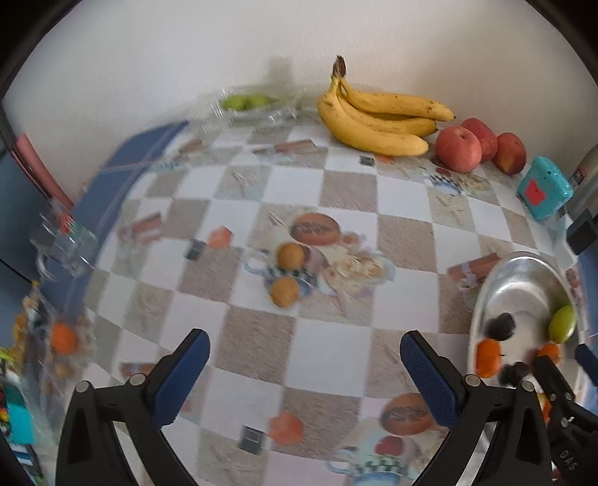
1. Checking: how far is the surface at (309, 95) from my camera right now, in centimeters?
Around 34.4 cm.
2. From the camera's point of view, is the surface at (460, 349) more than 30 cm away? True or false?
False.
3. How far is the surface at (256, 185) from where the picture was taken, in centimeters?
The camera is 26.9 cm from the surface at (256, 185).
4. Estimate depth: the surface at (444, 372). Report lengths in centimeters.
Depth: 6.8 cm.
